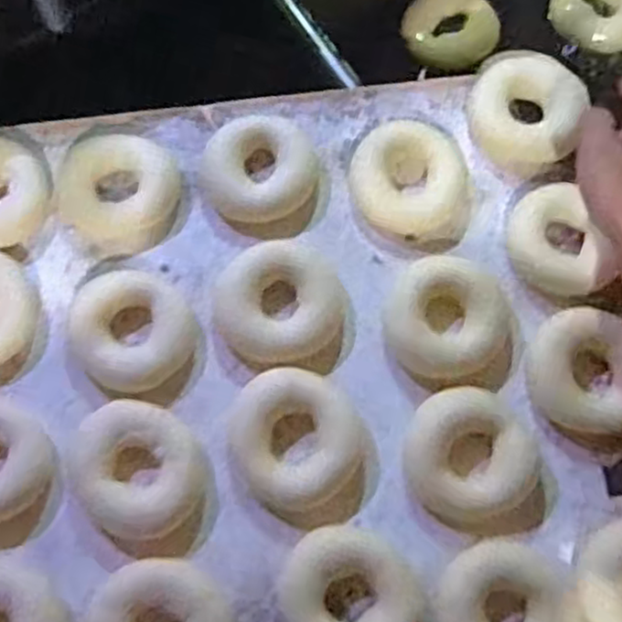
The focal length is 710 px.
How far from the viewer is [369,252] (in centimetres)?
52.9

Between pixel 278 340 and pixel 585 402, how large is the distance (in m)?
0.21

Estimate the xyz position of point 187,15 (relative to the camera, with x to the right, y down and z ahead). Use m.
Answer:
(-0.131, -0.312, 0.736)

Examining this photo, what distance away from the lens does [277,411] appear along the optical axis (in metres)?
0.49

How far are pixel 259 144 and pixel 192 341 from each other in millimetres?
158

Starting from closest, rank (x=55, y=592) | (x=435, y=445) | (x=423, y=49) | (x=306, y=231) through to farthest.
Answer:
(x=55, y=592), (x=435, y=445), (x=306, y=231), (x=423, y=49)

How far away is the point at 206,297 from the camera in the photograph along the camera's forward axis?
507mm

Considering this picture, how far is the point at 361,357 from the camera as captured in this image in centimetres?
50.5

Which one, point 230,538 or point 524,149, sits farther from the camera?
point 524,149

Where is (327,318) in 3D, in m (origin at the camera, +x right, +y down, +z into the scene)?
(0.010, 0.005, 0.498)

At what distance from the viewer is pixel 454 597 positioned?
1.501 feet

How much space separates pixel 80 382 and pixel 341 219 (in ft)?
0.73

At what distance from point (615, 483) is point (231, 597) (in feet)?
0.86

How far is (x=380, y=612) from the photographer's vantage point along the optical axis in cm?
44.6

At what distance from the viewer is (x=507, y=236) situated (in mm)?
535

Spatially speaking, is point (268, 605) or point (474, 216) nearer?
point (268, 605)

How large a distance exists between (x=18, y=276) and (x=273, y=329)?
0.616 feet

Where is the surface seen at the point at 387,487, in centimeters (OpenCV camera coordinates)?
(5.0, 11.7, 48.2)

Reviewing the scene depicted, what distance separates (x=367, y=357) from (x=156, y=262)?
16.6 cm

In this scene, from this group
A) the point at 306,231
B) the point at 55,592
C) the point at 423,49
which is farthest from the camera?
the point at 423,49

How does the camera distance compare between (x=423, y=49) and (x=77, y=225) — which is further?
(x=423, y=49)

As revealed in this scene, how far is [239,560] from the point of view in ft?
1.51

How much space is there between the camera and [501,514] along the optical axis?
1.571 ft
